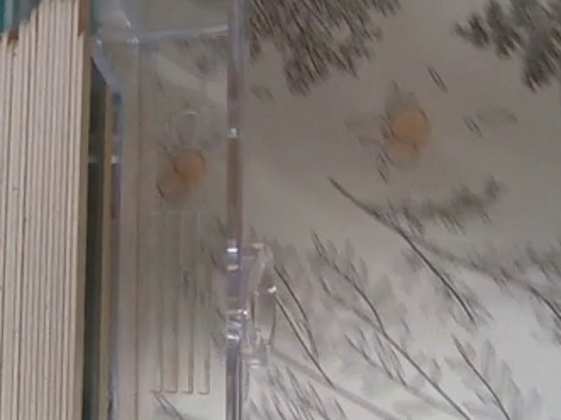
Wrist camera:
> Tell me the distance from the viewpoint to point (288,168). Answer in cm. Digits only.
18.4
> distance camera point (321,160)
Answer in cm. Digits only.
18.3
> What depth would a depth sensor at the camera report for point (280,105), in cm? Digits only.
18.6
